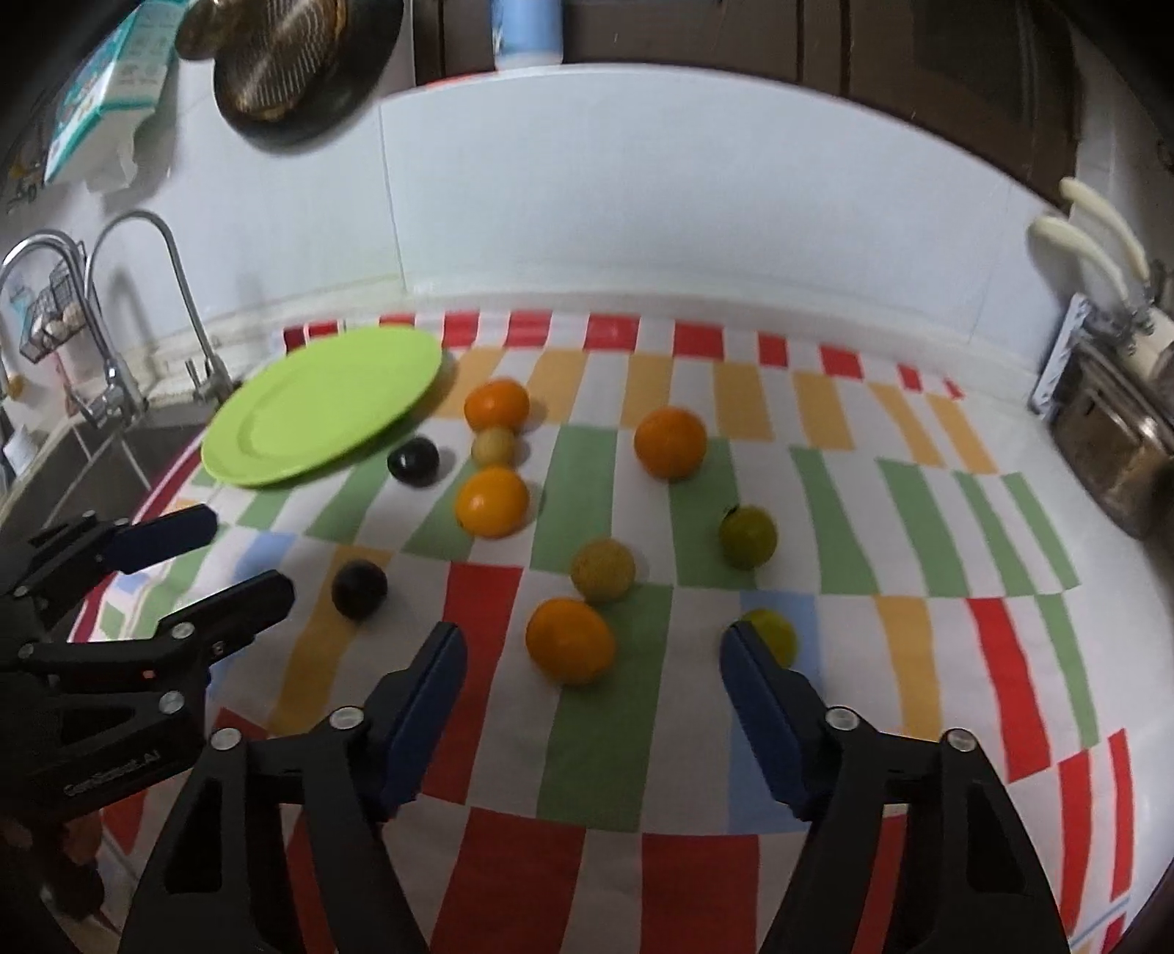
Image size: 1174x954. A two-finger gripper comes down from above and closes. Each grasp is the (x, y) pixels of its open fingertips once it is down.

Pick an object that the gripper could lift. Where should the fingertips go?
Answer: [[503, 659], [641, 644]]

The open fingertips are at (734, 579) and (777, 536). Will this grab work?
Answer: Yes

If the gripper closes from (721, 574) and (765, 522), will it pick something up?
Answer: Yes

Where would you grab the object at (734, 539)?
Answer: [[698, 522], [792, 573]]

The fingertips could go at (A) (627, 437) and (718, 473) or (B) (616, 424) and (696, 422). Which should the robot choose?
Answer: A

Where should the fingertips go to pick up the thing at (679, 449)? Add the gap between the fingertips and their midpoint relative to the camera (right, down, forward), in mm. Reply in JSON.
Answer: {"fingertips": [[623, 459], [710, 456]], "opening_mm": 50, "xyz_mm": [41, -27, 250]}

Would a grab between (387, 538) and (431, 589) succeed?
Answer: No

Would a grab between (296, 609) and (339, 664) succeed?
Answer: No

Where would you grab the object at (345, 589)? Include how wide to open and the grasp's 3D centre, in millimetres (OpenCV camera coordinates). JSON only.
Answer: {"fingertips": [[349, 550], [395, 645]], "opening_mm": 66, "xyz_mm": [-105, 41, 191]}

